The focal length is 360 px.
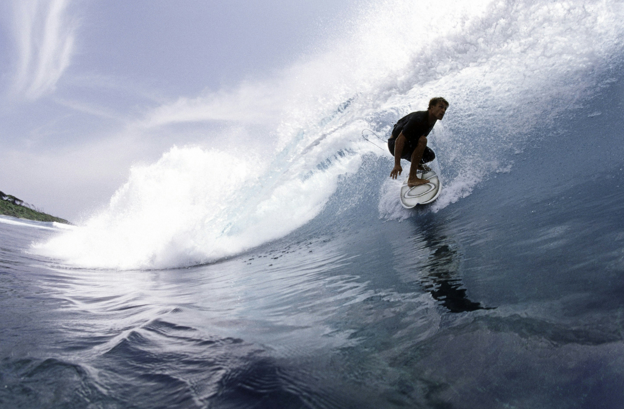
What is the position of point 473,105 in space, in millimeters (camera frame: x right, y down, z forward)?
(4019, -2469, 9067)

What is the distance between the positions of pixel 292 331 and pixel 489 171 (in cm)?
606

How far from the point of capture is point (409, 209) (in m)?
7.41

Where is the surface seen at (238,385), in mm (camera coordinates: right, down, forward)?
(-356, 880, 1745)

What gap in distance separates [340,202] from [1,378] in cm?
823

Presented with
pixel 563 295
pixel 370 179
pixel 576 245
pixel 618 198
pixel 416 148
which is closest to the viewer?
pixel 563 295

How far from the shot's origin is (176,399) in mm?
1668

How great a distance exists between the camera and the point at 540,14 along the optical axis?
982cm

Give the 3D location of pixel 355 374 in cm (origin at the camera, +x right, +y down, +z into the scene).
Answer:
(22, 86, 181)

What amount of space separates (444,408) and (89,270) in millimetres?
9125

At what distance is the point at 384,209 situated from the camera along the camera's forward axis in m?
8.09

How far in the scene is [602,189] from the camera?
4.16m

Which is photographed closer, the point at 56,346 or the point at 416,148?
the point at 56,346

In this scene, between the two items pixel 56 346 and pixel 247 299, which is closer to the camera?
pixel 56 346

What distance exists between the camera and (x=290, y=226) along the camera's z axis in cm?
1012

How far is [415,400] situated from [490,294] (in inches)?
50.6

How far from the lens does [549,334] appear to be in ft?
6.18

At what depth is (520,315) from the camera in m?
2.14

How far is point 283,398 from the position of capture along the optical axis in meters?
1.62

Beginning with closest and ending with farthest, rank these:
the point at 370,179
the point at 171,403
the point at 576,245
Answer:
1. the point at 171,403
2. the point at 576,245
3. the point at 370,179

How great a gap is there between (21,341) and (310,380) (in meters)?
2.06

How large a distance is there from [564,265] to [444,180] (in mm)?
5139

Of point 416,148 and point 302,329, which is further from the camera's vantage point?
point 416,148
